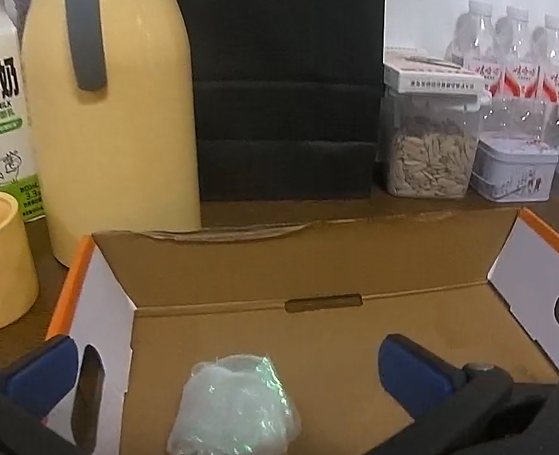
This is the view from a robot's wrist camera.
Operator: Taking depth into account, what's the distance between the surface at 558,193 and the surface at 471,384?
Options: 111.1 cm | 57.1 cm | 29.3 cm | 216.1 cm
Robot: 57.1 cm
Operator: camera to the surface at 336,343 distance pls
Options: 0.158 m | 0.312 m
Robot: 0.312 m
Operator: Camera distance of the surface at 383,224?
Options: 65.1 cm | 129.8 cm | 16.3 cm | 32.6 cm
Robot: 32.6 cm
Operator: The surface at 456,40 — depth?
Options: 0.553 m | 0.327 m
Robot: 0.553 m
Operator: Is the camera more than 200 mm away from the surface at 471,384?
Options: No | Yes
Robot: No
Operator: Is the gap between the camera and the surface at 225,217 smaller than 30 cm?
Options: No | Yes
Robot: No
